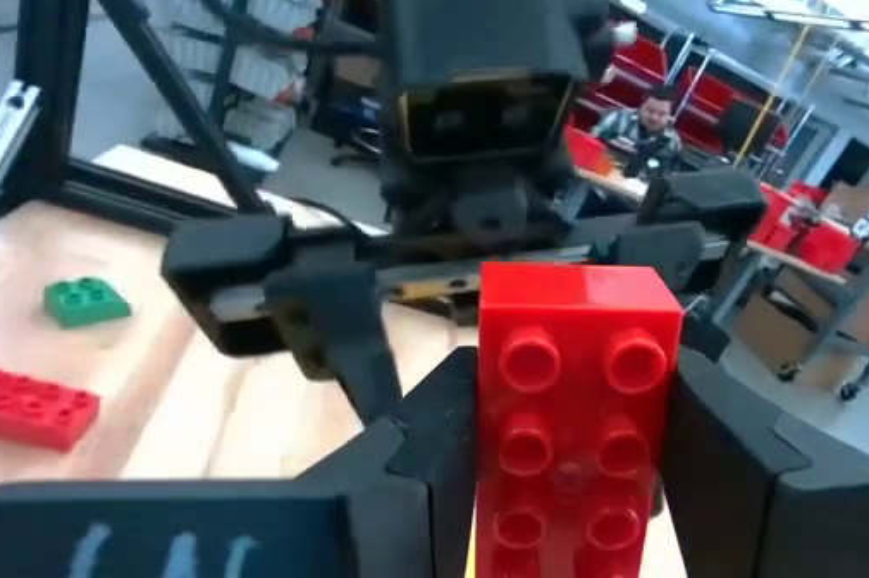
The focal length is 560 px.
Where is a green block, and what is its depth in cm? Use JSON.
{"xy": [83, 303], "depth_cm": 40.1}
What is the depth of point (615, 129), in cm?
269.5
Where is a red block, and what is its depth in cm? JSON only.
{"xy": [580, 322], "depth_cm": 8.1}
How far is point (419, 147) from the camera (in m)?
0.154
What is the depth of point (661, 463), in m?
0.090
